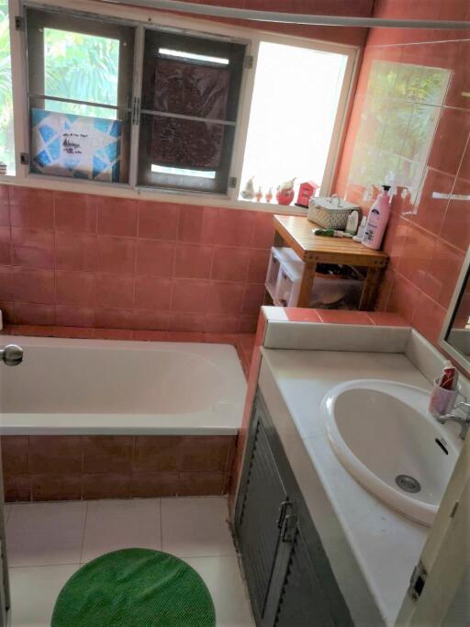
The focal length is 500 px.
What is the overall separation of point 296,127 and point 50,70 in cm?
123

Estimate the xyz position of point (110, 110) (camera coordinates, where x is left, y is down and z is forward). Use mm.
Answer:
(595, -971, 2381)

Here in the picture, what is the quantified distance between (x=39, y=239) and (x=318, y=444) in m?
1.84

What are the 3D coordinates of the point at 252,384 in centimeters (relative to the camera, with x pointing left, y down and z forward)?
(-7, 26, 186)

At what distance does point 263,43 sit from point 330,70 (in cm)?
39

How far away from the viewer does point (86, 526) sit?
6.71 feet

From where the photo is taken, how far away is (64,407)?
256cm

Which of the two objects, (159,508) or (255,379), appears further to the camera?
(159,508)

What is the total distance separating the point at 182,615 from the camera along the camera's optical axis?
1.75m

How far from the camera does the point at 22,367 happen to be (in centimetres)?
250

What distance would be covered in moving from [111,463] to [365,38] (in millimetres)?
2296

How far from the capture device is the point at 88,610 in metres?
1.73

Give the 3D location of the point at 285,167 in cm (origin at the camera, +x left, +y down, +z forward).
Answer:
(-27, -80, 272)

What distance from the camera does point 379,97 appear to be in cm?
223

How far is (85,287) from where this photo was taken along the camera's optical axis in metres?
2.65

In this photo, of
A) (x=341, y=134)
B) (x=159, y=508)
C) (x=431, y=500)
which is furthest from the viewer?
(x=341, y=134)

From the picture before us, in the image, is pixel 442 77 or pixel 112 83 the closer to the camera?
pixel 442 77

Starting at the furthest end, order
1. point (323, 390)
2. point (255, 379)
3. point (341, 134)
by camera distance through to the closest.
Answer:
point (341, 134), point (255, 379), point (323, 390)

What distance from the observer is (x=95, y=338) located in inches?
104

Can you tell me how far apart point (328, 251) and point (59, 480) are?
1.46 m

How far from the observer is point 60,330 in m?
2.67

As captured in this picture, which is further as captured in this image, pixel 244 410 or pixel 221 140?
pixel 221 140

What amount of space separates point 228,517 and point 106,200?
1.61 meters
